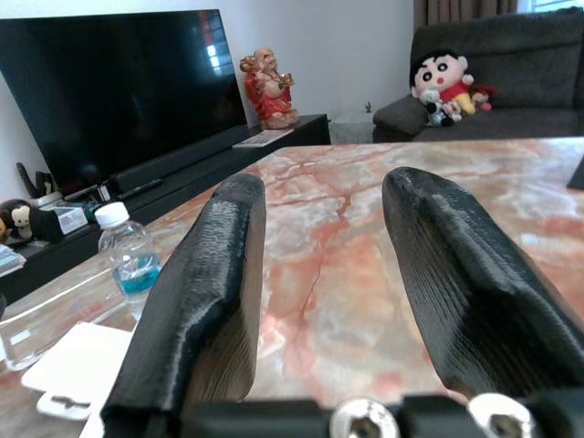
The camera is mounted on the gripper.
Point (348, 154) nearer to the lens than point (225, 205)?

no

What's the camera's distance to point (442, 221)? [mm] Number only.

66

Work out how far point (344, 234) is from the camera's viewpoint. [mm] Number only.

502

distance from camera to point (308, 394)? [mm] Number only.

286

